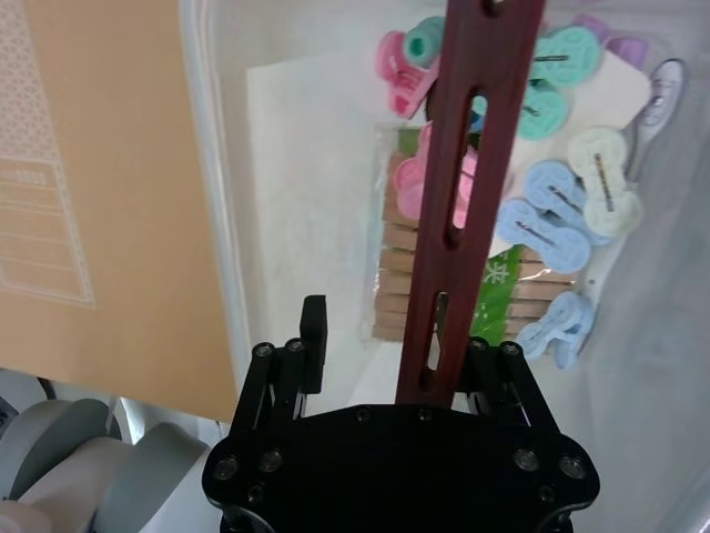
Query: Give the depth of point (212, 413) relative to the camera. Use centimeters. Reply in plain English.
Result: In camera coordinates, point (212, 413) has a depth of 52.9 centimeters.
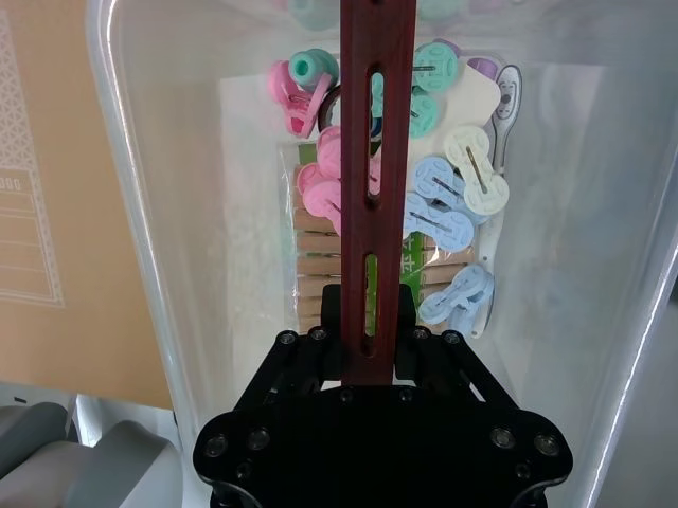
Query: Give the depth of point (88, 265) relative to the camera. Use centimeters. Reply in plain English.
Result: In camera coordinates, point (88, 265) has a depth of 48.9 centimeters.
